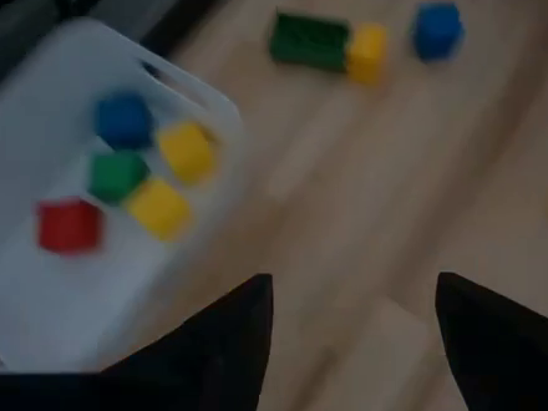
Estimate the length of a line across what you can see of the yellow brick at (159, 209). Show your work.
Physical span: about 3.1 cm
Opposite edges: (144, 225), (177, 192)
Apparent span = sqrt((177 - 144)^2 + (225 - 192)^2) = 47 px
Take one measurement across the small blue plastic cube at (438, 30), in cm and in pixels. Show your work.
Physical span: about 3.7 cm
Opposite edges: (413, 34), (462, 27)
Apparent span = sqrt((462 - 413)^2 + (34 - 27)^2) = 49 px
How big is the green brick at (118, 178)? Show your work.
Physical span: about 3.4 cm
Opposite edges: (118, 152), (118, 202)
Apparent span = 202 - 152 = 50 px
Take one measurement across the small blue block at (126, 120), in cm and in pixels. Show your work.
Physical span: about 3.8 cm
Opposite edges: (95, 120), (152, 120)
Apparent span = 152 - 95 = 57 px
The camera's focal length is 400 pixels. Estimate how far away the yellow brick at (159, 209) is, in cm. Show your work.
Distance from the camera = focal length * physical span / apparent span = 400 * 3.1 / 47 = 26.4 cm
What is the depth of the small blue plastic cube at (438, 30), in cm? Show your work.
Distance from the camera = focal length * physical span / apparent span = 400 * 3.7 / 49 = 30.2 cm
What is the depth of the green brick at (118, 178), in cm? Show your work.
Distance from the camera = focal length * physical span / apparent span = 400 * 3.4 / 50 = 27.2 cm
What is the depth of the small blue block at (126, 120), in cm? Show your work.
Distance from the camera = focal length * physical span / apparent span = 400 * 3.8 / 57 = 26.7 cm
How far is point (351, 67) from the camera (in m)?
0.318
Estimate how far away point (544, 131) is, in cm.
31.9
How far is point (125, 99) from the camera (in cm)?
28.6
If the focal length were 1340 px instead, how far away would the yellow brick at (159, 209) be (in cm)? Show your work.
Distance from the camera = focal length * physical span / apparent span = 1340 * 3.1 / 47 = 88.4 cm
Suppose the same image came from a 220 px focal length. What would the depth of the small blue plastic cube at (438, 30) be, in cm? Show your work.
Distance from the camera = focal length * physical span / apparent span = 220 * 3.7 / 49 = 16.6 cm
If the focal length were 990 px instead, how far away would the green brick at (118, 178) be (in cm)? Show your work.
Distance from the camera = focal length * physical span / apparent span = 990 * 3.4 / 50 = 67.3 cm
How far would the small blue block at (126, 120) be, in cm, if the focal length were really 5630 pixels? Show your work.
Distance from the camera = focal length * physical span / apparent span = 5630 * 3.8 / 57 = 375.3 cm
